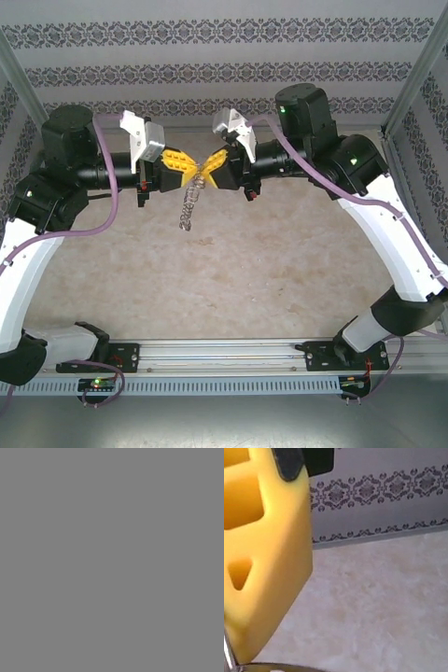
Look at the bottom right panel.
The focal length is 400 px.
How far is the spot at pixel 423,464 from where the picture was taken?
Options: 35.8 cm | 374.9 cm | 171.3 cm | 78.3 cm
78.3 cm
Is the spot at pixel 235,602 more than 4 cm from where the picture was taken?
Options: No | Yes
Yes
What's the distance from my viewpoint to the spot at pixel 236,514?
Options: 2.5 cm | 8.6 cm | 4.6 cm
8.6 cm
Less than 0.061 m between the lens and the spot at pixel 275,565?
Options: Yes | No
No
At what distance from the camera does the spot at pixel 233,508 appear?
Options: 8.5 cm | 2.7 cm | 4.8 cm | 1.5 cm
8.5 cm
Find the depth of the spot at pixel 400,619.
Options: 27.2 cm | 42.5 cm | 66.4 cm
66.4 cm
